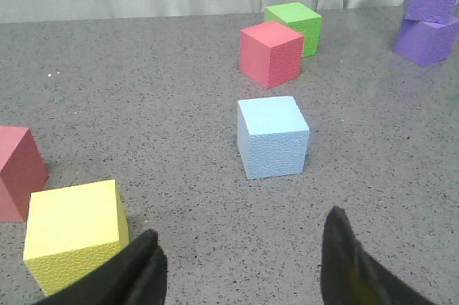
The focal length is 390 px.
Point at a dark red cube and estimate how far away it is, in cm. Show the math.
Pixel: (17, 171)
Opposite edges: (22, 127), (22, 221)
Apparent size = 221 − 127 = 94 px
Real size ≈ 8.3 cm
Distance = focal length × real size / apparent size = 390 × 8.3 / 94 = 34.4 cm
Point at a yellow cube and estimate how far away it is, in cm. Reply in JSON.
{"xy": [74, 231], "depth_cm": 27.1}
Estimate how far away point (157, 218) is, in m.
0.359
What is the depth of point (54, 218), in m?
0.278
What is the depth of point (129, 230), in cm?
34.7
